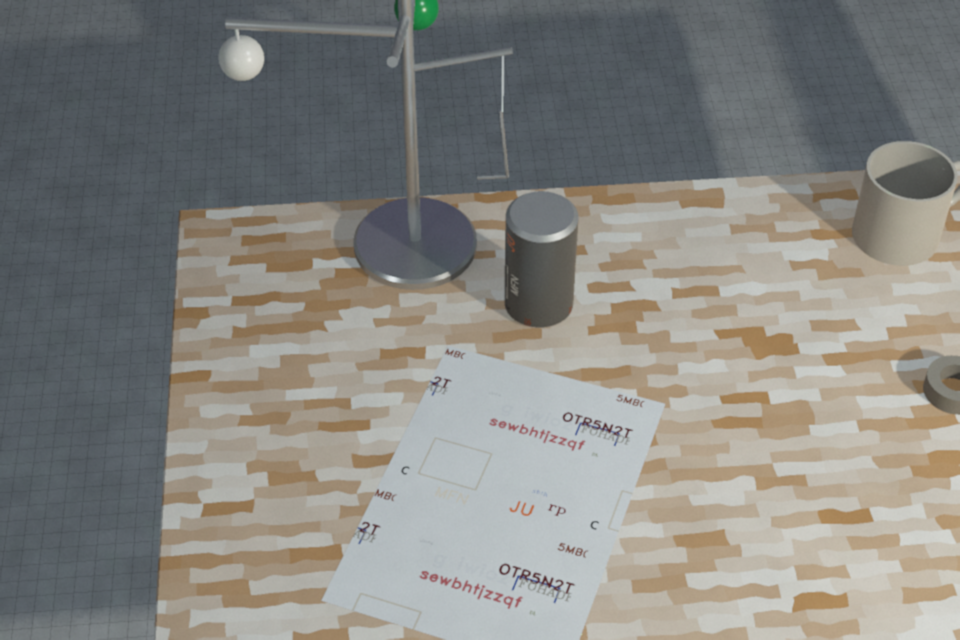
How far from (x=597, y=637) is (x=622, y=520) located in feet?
0.386

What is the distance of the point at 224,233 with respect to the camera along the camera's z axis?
1626 millimetres

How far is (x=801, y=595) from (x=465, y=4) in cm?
201.7

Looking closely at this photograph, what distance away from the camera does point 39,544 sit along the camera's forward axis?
7.542 ft

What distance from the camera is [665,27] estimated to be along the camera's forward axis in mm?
3099

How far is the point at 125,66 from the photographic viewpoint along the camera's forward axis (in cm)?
302.2

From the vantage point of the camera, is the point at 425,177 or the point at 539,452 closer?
the point at 539,452

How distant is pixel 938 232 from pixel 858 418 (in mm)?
232

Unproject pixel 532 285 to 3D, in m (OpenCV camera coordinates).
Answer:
(0.048, -0.032, 1.492)

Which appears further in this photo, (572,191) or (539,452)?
(572,191)

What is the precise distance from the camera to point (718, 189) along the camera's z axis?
1668 millimetres

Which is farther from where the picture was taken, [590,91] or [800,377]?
[590,91]

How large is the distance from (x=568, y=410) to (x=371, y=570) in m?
0.242

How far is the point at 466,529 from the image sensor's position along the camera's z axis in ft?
4.535

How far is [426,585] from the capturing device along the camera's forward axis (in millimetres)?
1344

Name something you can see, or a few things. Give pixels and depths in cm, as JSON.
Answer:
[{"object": "ball", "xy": [241, 58], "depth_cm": 142.3}]

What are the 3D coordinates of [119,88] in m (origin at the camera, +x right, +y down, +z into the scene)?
(-0.660, -0.424, 2.979)

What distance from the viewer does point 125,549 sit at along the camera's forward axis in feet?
7.522
